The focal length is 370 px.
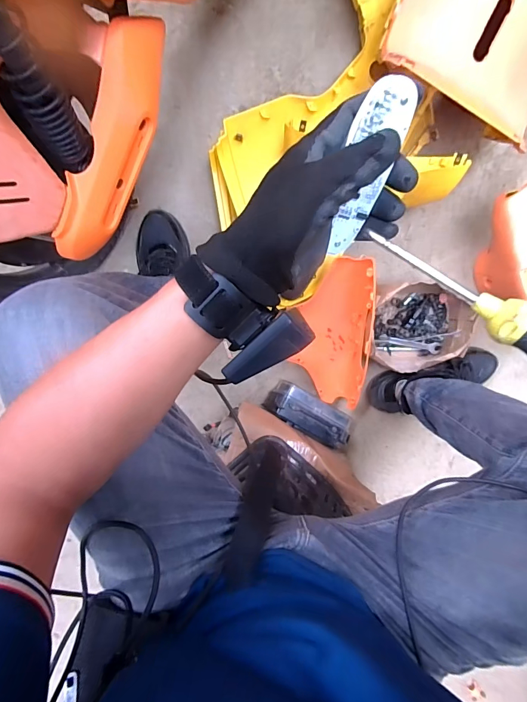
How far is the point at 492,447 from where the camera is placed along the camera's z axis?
1.615 ft

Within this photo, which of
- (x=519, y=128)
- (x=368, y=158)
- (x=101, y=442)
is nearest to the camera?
(x=368, y=158)

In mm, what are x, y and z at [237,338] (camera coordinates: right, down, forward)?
(-18, -9, 266)

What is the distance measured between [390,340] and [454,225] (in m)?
0.27

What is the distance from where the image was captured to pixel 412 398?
681 millimetres

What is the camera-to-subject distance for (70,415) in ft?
0.76

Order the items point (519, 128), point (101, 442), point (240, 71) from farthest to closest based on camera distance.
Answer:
point (240, 71), point (519, 128), point (101, 442)

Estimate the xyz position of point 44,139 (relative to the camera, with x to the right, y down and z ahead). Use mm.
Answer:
(-247, -238, 415)

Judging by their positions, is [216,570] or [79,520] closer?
[79,520]

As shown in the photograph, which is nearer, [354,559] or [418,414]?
[354,559]

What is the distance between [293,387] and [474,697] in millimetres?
962

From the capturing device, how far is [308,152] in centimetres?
23.4

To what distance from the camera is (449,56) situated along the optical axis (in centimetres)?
58.6

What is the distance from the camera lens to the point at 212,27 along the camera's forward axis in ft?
2.25

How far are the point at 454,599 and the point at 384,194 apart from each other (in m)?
0.39

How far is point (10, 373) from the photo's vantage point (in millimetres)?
280

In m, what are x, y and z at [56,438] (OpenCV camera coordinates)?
(-0.129, 0.055, 0.230)

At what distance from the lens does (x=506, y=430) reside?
0.49 m

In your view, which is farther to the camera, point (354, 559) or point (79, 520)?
point (354, 559)

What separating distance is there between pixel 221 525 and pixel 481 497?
291mm

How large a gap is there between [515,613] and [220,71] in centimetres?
90.9

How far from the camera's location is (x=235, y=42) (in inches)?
27.24

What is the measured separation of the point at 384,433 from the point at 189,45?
87.7 cm
